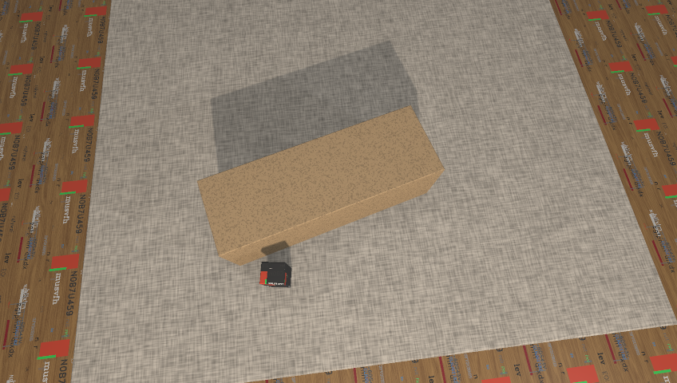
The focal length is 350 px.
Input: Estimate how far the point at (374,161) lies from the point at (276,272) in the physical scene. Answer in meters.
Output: 0.143m.
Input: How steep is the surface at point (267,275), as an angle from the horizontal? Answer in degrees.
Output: 0°.
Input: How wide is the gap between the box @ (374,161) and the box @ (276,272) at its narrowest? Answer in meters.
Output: 0.014m.
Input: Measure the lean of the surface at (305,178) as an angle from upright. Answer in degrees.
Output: 90°.
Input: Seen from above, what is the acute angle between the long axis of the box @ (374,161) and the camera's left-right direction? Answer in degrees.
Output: 22°.
